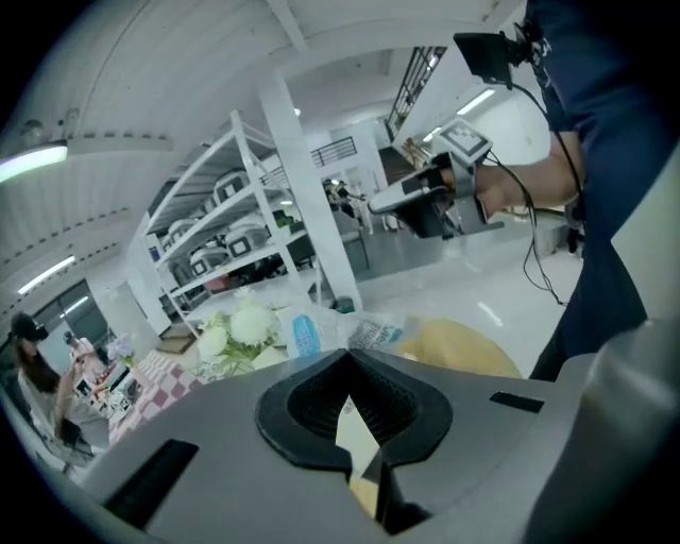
**Question:** Estimate the camera's range to the point at x=226, y=199. (in m)
**Answer:** Seen from the camera, the point at x=226, y=199 lies at a depth of 1.02 metres.

**Question:** Of the point at x=437, y=242 and the point at x=205, y=227, which has the smaller depth?
**Answer:** Measured from the camera, the closer of the point at x=437, y=242 and the point at x=205, y=227 is the point at x=205, y=227.

**Question:** Compare the depth of the point at x=221, y=260 and the point at x=372, y=265; which is closer to the camera?
**Answer:** Weighing the point at x=221, y=260 against the point at x=372, y=265 for camera distance, the nearer is the point at x=221, y=260.

